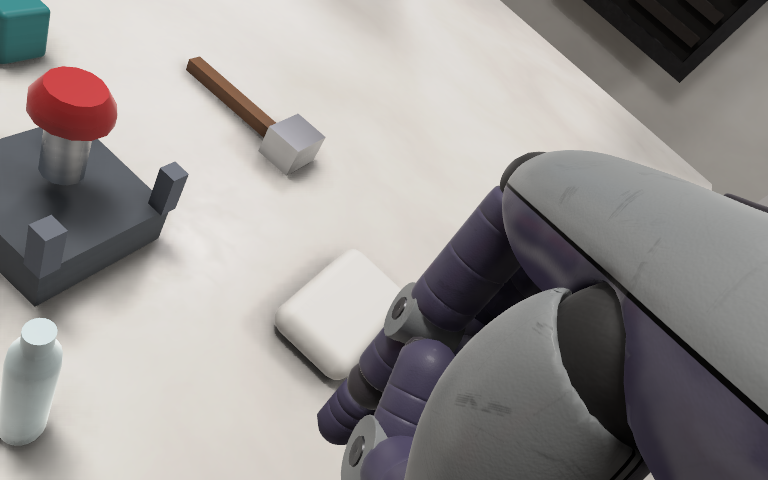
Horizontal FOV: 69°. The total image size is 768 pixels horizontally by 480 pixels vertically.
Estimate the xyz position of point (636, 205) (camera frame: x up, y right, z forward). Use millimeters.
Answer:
(5, 39, 87)

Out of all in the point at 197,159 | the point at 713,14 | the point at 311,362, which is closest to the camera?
the point at 311,362

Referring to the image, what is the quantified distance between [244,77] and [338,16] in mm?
320

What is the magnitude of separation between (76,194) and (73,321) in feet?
0.33

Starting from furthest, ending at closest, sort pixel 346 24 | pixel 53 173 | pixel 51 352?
pixel 346 24 → pixel 53 173 → pixel 51 352

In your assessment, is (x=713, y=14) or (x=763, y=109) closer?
(x=713, y=14)

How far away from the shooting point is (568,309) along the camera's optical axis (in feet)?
0.27

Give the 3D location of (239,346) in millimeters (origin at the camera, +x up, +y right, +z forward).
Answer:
(-94, -127, 488)

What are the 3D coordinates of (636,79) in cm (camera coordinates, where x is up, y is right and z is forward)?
(70.7, 111.2, 244.5)

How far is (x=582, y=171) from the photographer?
0.348 ft

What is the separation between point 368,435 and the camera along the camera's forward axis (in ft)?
0.45

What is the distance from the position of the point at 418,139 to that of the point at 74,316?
55.8cm

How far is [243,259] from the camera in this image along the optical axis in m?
0.55

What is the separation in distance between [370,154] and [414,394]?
0.65 metres

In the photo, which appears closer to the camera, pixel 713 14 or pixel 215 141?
pixel 215 141

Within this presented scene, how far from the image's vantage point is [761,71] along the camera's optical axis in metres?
2.22

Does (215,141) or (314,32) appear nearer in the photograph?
(215,141)

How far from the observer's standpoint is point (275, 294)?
541 millimetres

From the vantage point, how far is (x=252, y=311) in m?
0.52

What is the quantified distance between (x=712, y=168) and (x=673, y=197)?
9.110 ft

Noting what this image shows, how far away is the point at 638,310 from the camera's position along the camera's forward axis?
0.07 meters

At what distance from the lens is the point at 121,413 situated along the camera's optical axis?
0.41 meters

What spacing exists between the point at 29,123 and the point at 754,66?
2557 millimetres
